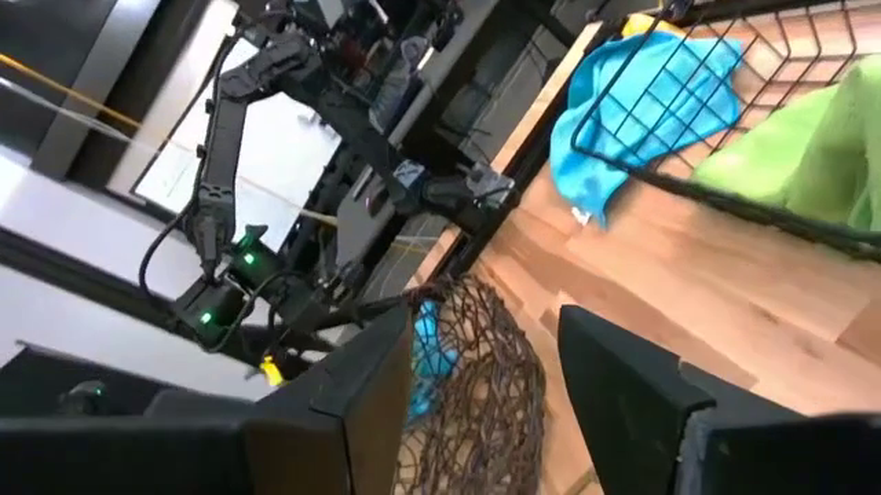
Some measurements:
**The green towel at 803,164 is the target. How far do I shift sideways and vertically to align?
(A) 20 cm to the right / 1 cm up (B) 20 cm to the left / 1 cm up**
A

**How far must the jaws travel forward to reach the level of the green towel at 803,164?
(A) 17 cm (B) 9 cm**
A

